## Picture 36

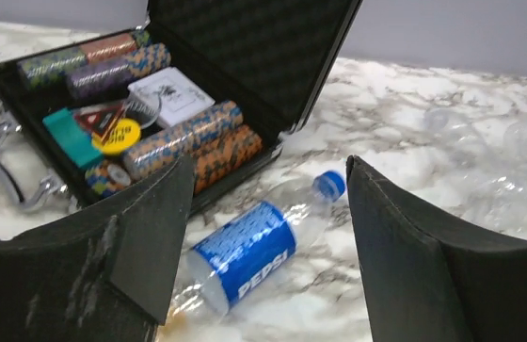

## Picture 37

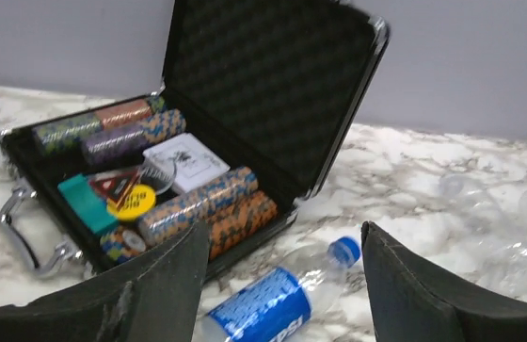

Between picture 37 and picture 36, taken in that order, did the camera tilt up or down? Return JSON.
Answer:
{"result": "down"}
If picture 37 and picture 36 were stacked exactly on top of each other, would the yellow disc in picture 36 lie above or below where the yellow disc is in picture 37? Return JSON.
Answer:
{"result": "above"}
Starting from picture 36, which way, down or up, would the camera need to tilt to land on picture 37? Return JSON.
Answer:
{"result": "up"}
